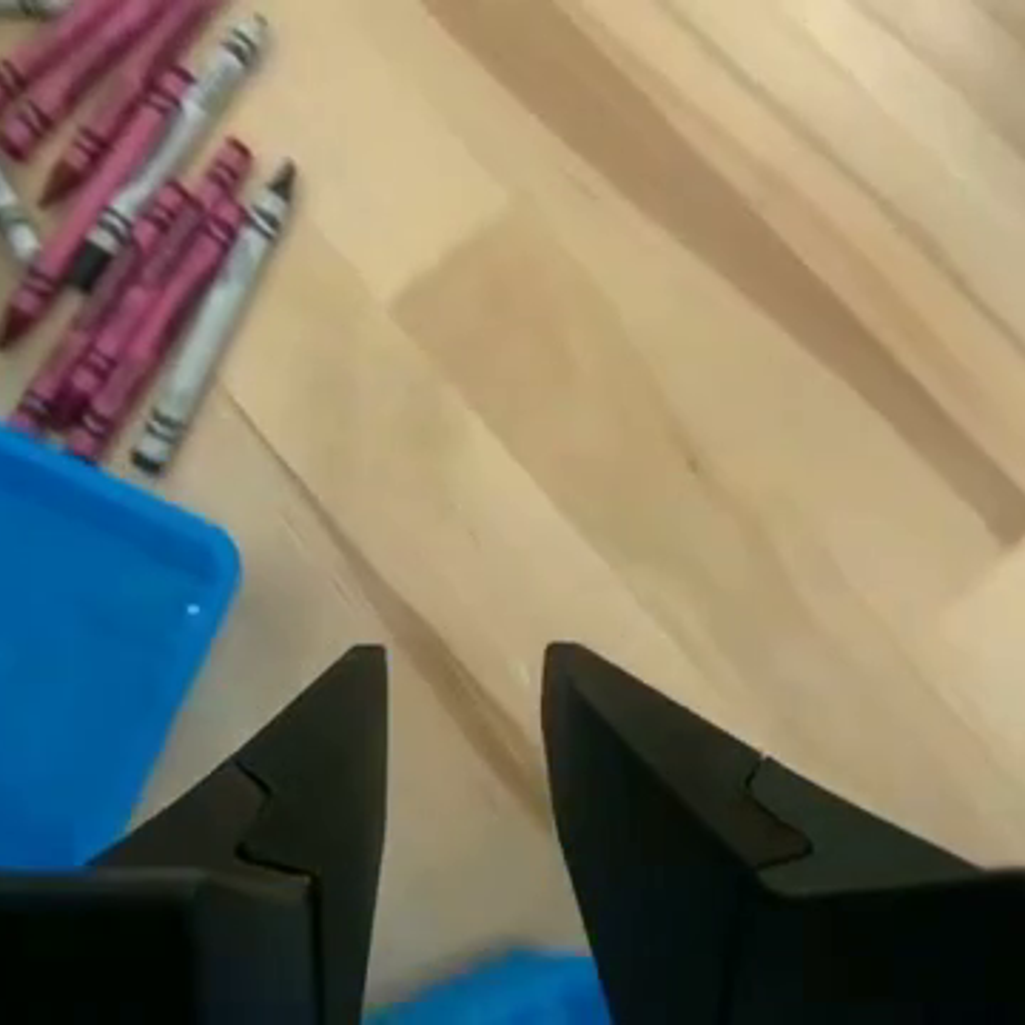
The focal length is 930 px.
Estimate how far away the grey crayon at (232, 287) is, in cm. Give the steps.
Physical size: about 9.2 cm
Edges: (144, 471), (292, 163)
Size in the image = sqrt((292 - 144)^2 + (471 - 163)^2) = 342 px
Distance = focal length * physical size / size in the image = 930 * 9.2 / 342 = 25.0 cm
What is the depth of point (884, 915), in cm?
4.6
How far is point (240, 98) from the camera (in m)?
0.256
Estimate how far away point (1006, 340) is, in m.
0.236
